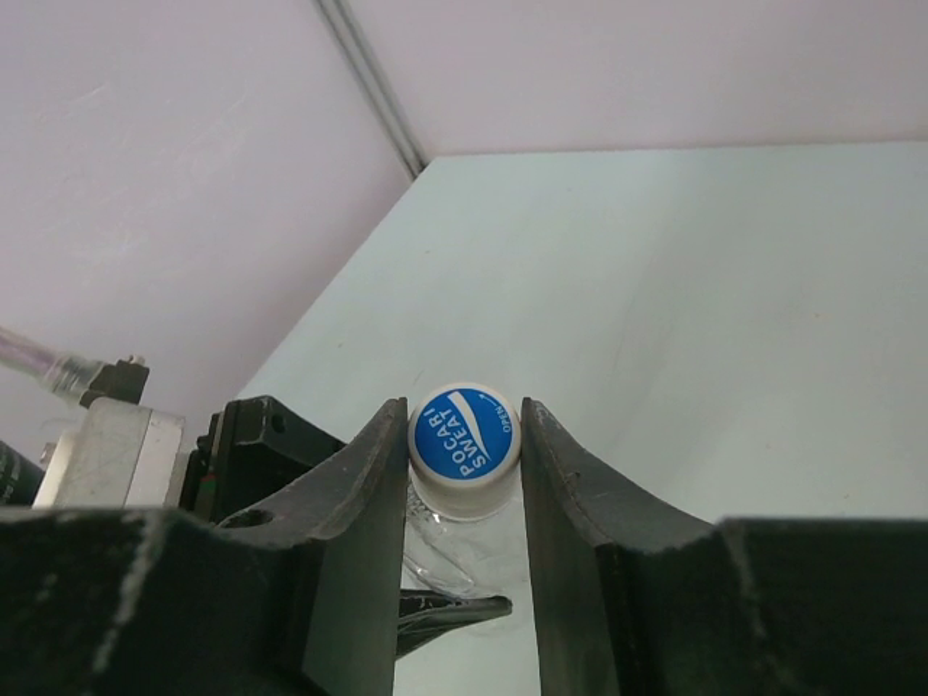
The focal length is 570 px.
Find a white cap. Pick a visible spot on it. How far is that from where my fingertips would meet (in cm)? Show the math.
Where the fingertips would meet: pixel (465, 415), depth ≈ 14.9 cm
White cap: pixel (466, 434), depth ≈ 13.8 cm
Ahead = object depth - fingertip depth = 13.8 - 14.9 = -1.1 cm
Right of the fingertips ≈ 0.0 cm
Down from the fingertips ≈ 0.3 cm
Total distance = √(ahead² + right² + down²) = √((-1.1)² + 0.0² + 0.3²) = 1.1 cm
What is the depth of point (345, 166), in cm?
84.6
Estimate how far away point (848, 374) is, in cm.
42.3
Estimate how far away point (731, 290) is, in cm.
51.5
